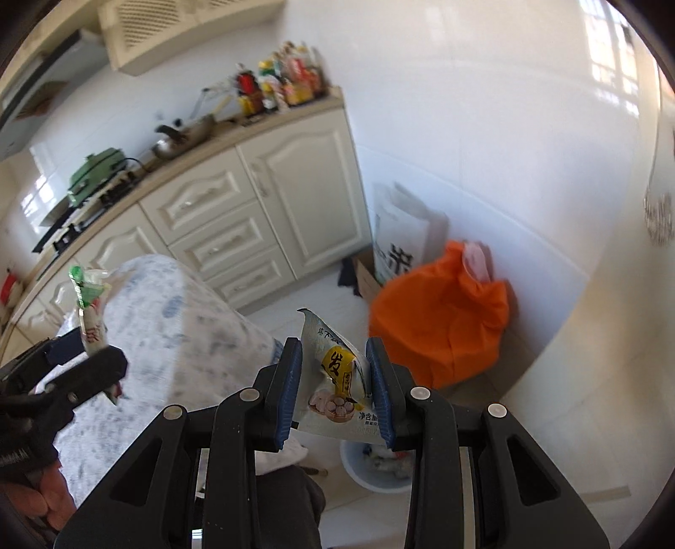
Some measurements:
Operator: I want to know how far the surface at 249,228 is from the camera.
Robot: Around 0.959m.
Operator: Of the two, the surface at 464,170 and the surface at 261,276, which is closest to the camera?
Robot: The surface at 464,170 is in front.
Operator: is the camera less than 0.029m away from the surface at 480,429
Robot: no
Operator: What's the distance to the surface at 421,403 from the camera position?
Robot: It's about 0.074m away.
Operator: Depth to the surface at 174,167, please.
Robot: Maybe 0.698m.
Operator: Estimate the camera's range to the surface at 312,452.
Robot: Somewhere near 0.728m.
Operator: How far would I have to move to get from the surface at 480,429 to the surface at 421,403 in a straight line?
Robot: Estimated: 0.023m.
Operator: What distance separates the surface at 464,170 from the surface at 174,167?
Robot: That's roughly 0.850m.
